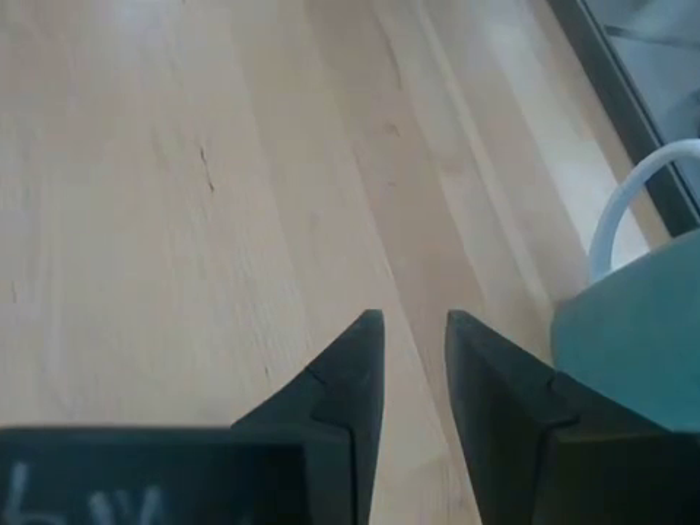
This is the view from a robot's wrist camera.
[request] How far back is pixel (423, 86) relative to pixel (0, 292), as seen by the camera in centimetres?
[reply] 12.9
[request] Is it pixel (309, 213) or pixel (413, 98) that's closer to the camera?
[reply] pixel (309, 213)
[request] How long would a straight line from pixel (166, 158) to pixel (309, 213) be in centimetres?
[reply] 6.5
